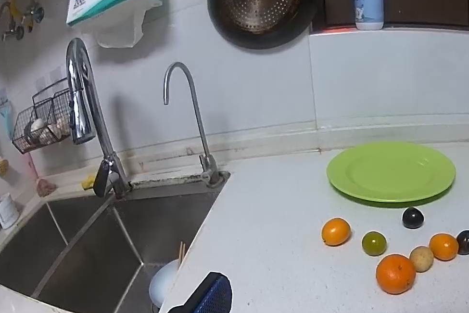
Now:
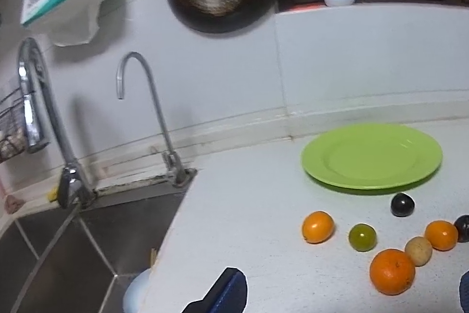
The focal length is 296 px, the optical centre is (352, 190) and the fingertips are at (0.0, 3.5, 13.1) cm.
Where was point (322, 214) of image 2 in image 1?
[341, 220]
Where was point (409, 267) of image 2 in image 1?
[410, 271]
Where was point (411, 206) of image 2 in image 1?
[420, 219]
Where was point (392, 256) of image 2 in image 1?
[396, 260]
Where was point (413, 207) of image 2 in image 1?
[422, 220]
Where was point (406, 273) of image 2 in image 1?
[406, 275]
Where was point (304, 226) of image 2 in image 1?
[324, 230]
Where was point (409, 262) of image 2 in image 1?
[410, 267]
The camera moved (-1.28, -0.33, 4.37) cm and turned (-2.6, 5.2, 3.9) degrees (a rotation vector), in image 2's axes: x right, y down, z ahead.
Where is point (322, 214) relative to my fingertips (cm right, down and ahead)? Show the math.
Same point in image 1: (341, 220)
Lens distortion: small
Corrected for the turn = (341, 220) rotated by (2.6, -5.2, -3.9) degrees = (316, 208)
Disparity in x = 316 - 322 = -6 px, too small to triangulate
Estimated depth ≈ 32.0 cm
Right of the camera = (x - centre x) × depth / focal length = (322 - 352) × 32.0 / 296 = -3.2 cm
Down from the camera = (y - centre y) × depth / focal length = (214 - 190) × 32.0 / 296 = 2.6 cm
From the fingertips = (right, down, depth) - fingertips = (-3.2, 2.6, 32.0) - (0.0, 3.5, 13.1) = (-3.2, -0.9, 18.9) cm
Is that point where the fingertips would close? no
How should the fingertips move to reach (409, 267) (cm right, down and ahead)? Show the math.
Same point in image 1: (410, 271)
Lens distortion: small
Corrected for the turn = (410, 271) rotated by (2.6, -5.2, -3.9) degrees = (387, 253)
Disparity in x = 387 - 409 = -22 px
Pixels from centre = 387 - 352 = 35 px
Depth = (focal length × move right - pixels from centre × move ahead) / disparity = (296 × (-1.28) - 35 × 4.37) / (-22) = (-378.88 - 152.95) / (-22) = -531.83 / (-22) = 24.2 cm
Right of the camera ≈ 4.8 cm
Down from the camera ≈ 6.5 cm
From the fingertips = (right, down, depth) - fingertips = (4.8, 6.5, 24.2) - (0.0, 3.5, 13.1) = (4.8, 3.0, 11.1) cm
Is that point where the fingertips would close? no
